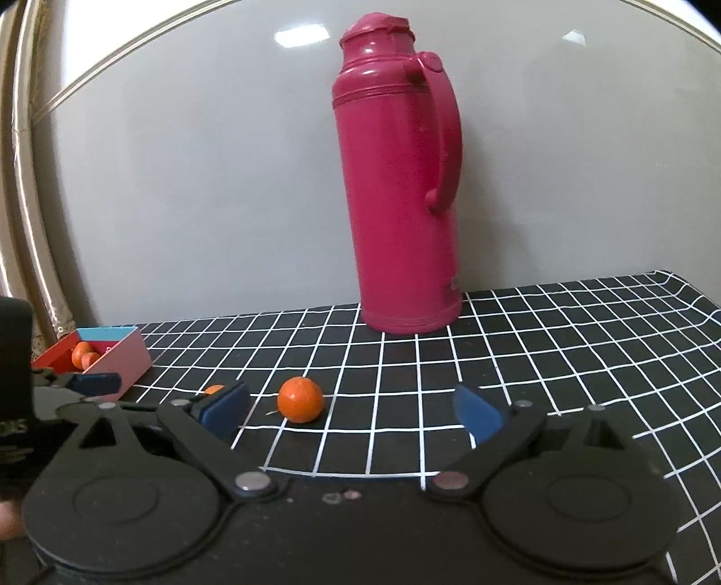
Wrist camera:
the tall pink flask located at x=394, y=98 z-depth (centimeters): 28.9
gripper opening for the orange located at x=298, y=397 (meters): 0.039
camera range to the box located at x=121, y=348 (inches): 13.2
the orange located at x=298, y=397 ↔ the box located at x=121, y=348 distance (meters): 0.250
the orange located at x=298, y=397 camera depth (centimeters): 26.2
